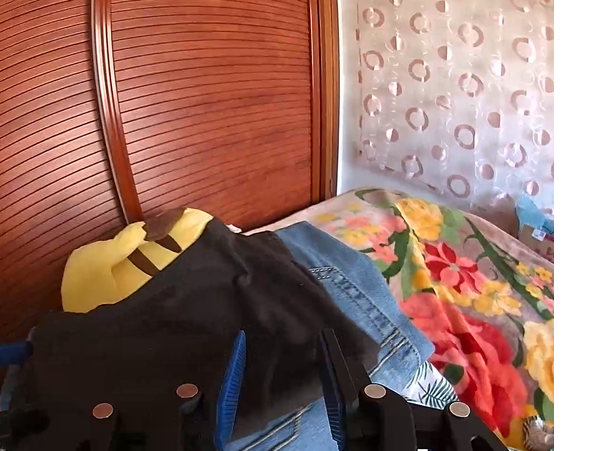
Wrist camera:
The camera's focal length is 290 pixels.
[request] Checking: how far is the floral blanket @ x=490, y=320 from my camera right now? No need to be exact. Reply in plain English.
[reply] The z-distance from the camera to the floral blanket @ x=490, y=320 is 539 mm.
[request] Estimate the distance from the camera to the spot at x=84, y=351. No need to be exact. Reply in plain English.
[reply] The spot at x=84, y=351 has a depth from the camera of 118 mm.
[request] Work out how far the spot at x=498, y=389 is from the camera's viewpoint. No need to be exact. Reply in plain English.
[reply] The range from the camera to the spot at x=498, y=389 is 374 mm.
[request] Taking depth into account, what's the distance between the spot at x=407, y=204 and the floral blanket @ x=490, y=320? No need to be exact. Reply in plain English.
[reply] The actual distance between the spot at x=407, y=204 and the floral blanket @ x=490, y=320 is close to 498 mm.
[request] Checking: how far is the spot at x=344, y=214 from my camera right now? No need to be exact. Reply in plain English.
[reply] The spot at x=344, y=214 is at a depth of 891 mm.
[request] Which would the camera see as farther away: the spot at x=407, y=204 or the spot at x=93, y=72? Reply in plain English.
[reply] Between the spot at x=93, y=72 and the spot at x=407, y=204, the one that lies farther from the camera is the spot at x=407, y=204.
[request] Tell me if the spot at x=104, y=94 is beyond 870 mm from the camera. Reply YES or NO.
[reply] NO.
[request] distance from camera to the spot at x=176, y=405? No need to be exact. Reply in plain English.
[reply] The spot at x=176, y=405 sits 61 mm from the camera.
